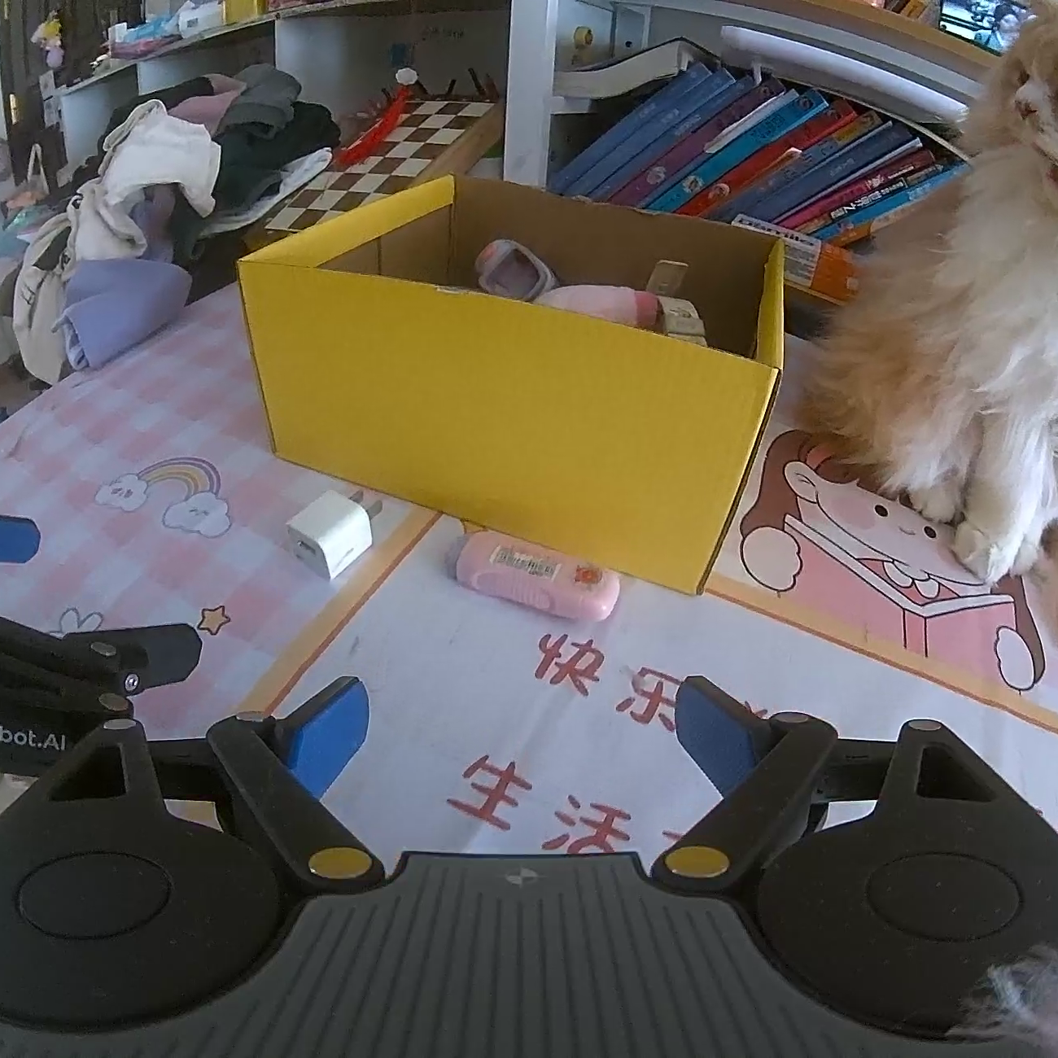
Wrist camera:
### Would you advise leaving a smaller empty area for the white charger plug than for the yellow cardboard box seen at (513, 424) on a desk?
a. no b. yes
b. yes

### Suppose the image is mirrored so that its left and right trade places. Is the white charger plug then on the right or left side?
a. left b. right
b. right

